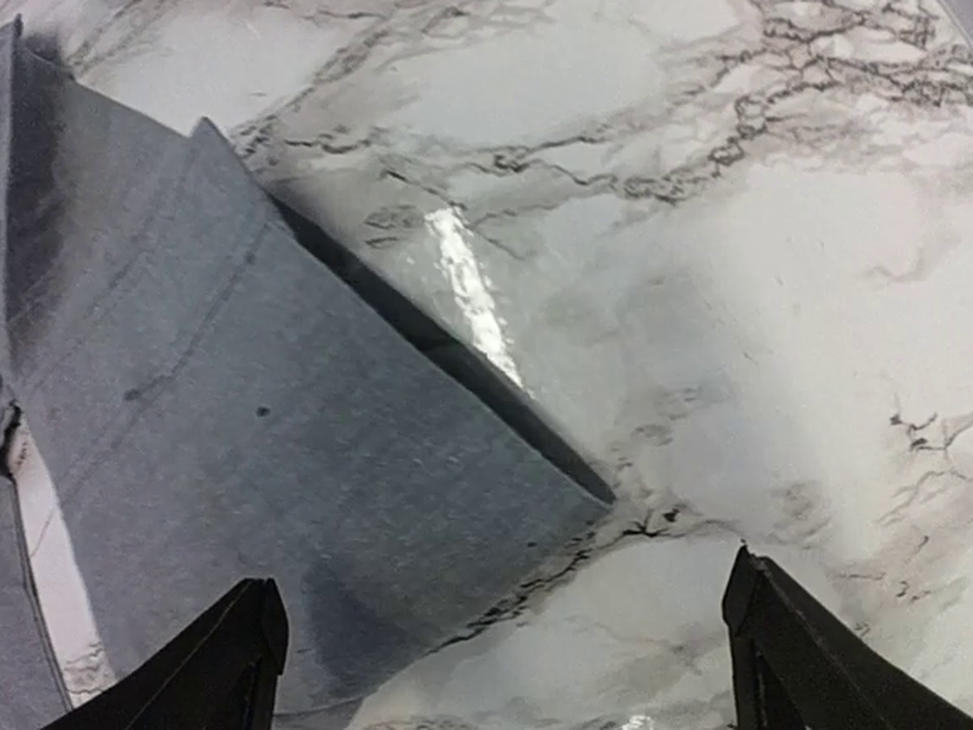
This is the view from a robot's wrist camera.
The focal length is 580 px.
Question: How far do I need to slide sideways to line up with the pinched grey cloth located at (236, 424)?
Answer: Maybe 61mm left.

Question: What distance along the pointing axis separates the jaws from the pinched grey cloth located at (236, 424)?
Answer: The pinched grey cloth located at (236, 424): 45mm.

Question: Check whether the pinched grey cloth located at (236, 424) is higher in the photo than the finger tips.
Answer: Yes.

